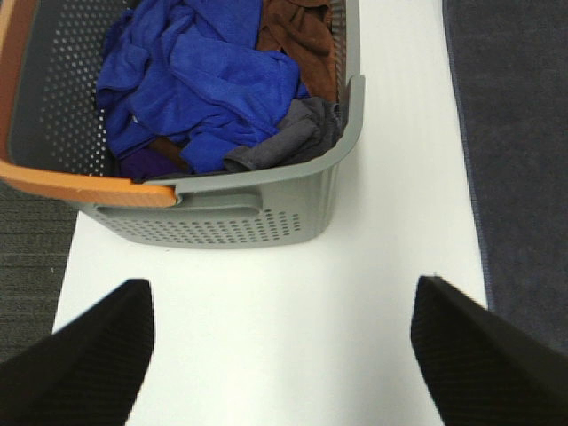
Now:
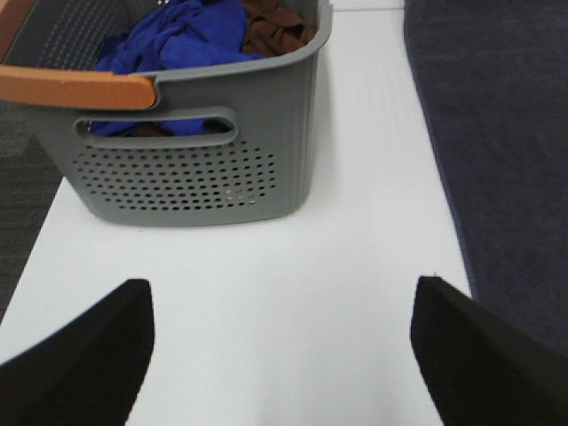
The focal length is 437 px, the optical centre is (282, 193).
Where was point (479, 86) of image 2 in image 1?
[525, 78]
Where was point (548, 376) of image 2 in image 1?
on the gripper
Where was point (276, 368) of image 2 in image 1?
[297, 403]
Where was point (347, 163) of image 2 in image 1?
[372, 178]
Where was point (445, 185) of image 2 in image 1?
[473, 208]
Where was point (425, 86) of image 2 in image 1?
[464, 77]
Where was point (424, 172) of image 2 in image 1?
[452, 192]
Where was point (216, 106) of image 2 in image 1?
[238, 196]
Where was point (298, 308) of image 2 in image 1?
[318, 343]
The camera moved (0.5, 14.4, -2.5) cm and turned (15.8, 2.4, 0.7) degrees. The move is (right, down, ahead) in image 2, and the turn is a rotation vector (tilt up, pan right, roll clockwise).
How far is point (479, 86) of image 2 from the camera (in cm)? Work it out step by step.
In image 1: (525, 78)
Lens distortion: small
With the camera's turn undone = (525, 78) rotated by (-15.8, -2.4, -0.7) degrees = (493, 200)
Shift in y = 200 - 86 = 114 px
Pixels from centre = 200 - 193 = 7 px
Depth = (focal length * move down - pixels from centre * move ahead) / shift = (437 * 14.4 - 7 * (-2.5)) / 114 = (6292.8 - (-17.5)) / 114 = 6310.3 / 114 = 55.4 cm
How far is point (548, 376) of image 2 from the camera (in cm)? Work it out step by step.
In image 1: it moves with the camera, so can't triangulate
Estimated depth ≈ 7.2 cm
